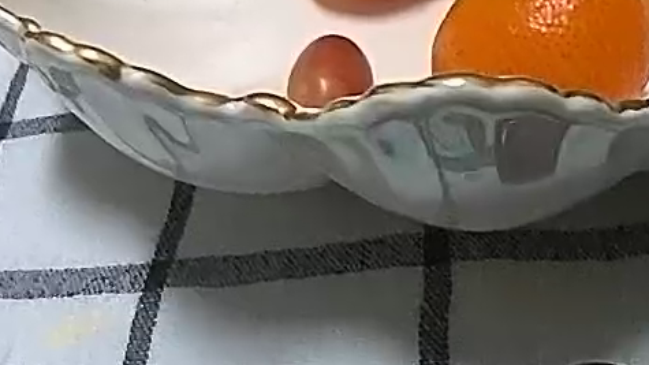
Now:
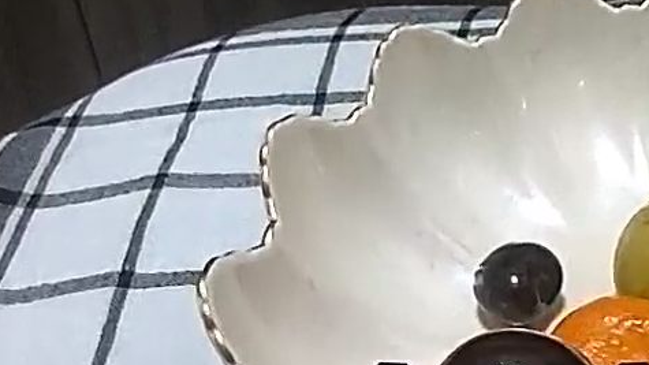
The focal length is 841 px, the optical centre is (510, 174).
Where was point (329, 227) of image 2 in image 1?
out of view
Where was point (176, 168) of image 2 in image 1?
out of view
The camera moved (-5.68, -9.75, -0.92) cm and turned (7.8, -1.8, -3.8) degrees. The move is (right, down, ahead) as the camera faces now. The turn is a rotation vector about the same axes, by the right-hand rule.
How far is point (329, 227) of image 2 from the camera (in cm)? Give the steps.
Match in image 1: out of view, so can't triangulate
Depth: about 25.2 cm
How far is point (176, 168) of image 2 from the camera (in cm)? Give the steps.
Match in image 1: out of view, so can't triangulate
Depth: about 33.4 cm
